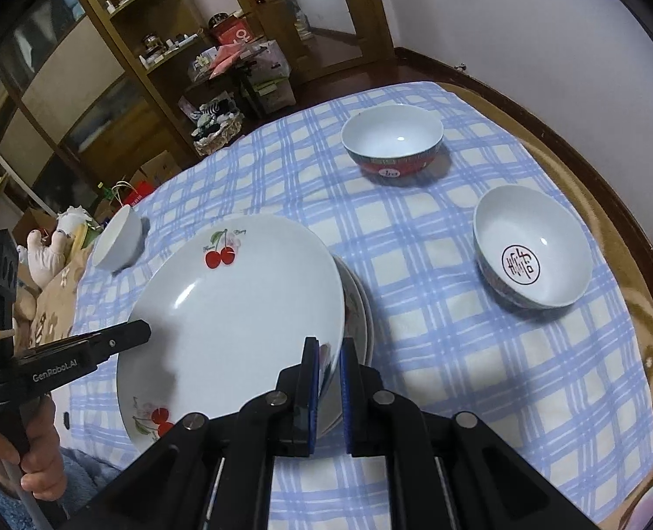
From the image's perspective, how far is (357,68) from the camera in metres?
1.62

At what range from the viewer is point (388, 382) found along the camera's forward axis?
0.18 meters

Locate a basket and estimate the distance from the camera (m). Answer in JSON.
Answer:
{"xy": [217, 132], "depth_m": 1.131}

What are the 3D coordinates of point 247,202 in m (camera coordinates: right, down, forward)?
(-0.106, -0.085, 0.347)

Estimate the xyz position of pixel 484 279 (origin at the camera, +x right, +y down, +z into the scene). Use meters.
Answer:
(0.134, 0.011, 0.201)

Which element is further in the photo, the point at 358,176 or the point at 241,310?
the point at 358,176

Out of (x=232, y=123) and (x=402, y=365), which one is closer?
(x=402, y=365)

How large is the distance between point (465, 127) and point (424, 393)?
34.0 centimetres

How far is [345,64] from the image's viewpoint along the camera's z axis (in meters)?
1.60

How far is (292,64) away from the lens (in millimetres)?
1509

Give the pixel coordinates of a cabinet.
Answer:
(67, 96)

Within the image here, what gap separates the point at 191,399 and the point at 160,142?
5.046 feet

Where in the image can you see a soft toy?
[45,258]

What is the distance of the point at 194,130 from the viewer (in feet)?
3.98

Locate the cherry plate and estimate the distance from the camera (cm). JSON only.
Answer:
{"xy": [241, 318], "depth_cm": 17.5}

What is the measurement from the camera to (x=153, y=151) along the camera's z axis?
1.21 meters

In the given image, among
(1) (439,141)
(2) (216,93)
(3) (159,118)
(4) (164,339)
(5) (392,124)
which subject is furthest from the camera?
(2) (216,93)

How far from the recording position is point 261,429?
0.199ft

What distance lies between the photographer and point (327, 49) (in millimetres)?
1496

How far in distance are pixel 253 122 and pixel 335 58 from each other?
88.1 centimetres

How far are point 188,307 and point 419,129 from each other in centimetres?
29.7
